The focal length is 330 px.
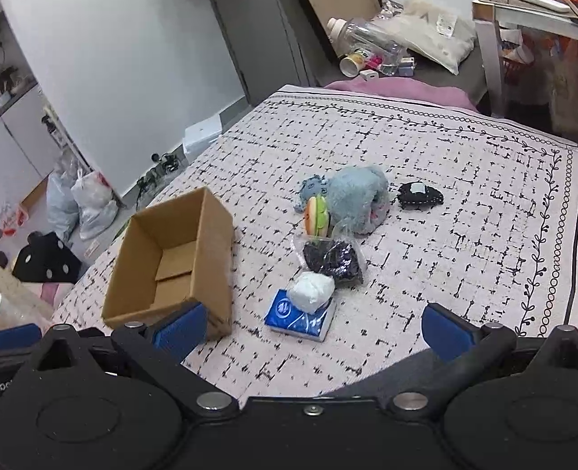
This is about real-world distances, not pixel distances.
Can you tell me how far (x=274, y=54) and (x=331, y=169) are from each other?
1.177 meters

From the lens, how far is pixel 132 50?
4.184ft

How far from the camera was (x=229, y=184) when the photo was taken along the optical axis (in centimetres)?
62.7

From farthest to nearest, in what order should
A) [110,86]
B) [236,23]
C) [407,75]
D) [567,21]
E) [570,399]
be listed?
[236,23] → [110,86] → [407,75] → [567,21] → [570,399]

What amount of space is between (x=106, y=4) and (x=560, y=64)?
5.612 ft

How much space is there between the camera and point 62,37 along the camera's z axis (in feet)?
3.343

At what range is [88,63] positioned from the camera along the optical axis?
1168 millimetres

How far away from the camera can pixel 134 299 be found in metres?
0.459

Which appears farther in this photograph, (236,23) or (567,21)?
(236,23)

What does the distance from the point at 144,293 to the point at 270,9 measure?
133.4 centimetres

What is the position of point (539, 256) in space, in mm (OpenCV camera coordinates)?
(317, 31, 339)

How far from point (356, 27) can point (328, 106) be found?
302 mm

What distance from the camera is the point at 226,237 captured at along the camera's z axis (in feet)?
1.578

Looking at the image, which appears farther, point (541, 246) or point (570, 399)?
point (541, 246)

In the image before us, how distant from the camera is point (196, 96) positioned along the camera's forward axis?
1.610 metres

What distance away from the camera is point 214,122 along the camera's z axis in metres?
1.555

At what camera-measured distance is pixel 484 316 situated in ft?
1.053

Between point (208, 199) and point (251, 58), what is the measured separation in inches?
55.67

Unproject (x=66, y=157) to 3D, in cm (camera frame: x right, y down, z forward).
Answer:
(-120.5, -39.8, 147.1)

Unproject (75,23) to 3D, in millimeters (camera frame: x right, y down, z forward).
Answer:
(-966, -907, 1025)

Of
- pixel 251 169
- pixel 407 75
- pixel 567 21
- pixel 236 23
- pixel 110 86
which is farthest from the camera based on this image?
pixel 236 23

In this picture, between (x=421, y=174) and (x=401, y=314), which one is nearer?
(x=401, y=314)

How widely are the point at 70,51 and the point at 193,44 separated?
64.1 centimetres
